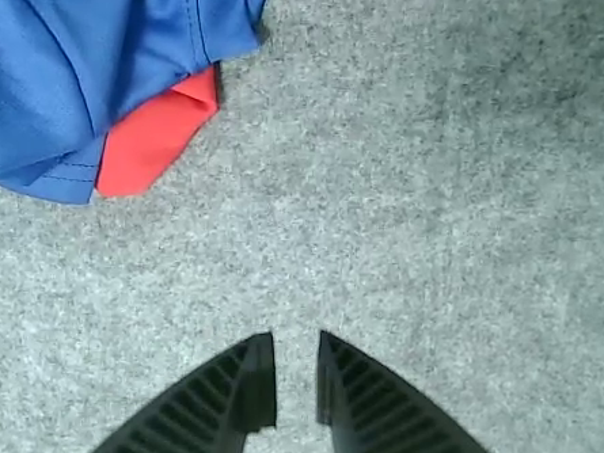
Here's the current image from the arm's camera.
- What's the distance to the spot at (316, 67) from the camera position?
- 23.6 centimetres
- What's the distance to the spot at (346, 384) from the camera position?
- 11.1 centimetres
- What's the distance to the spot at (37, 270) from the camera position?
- 27.4 centimetres
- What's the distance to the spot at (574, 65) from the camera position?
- 21.9 centimetres
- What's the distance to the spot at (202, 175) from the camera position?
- 25.2 centimetres
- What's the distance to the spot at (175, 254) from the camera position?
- 26.0 centimetres
